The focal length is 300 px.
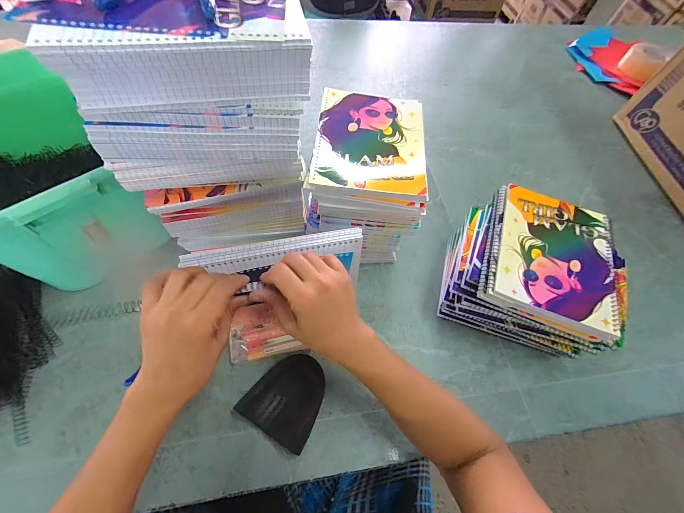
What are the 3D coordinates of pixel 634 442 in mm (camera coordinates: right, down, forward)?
(1278, 814, 1284)

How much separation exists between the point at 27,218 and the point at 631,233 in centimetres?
99.9

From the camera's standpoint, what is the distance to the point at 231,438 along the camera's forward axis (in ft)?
1.272

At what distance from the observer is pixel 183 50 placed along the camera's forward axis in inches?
8.98

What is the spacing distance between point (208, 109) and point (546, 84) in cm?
109.0

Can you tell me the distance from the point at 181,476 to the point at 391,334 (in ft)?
1.085

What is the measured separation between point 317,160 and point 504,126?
63.9cm

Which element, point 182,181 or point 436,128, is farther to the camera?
point 436,128

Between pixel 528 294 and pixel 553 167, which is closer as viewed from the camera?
pixel 528 294

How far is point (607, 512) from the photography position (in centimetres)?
115.8

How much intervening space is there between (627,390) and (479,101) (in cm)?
77.0

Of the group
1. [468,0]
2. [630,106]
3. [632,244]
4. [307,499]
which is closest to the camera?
[307,499]

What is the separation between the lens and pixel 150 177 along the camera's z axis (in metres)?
0.327

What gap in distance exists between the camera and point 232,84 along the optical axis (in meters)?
0.268

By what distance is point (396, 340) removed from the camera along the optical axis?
0.463m

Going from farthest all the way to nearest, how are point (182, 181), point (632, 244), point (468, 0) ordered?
point (468, 0) > point (632, 244) > point (182, 181)

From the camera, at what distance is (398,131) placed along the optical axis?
42.3cm

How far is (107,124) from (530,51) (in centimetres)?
130.6

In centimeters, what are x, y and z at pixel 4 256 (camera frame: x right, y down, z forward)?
(-41.3, 0.0, 36.2)

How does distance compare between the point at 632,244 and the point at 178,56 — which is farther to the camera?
the point at 632,244

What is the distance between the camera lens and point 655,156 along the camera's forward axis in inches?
27.80

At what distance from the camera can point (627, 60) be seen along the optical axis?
981 millimetres

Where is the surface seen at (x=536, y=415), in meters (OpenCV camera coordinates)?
(0.283, 0.231, 0.428)
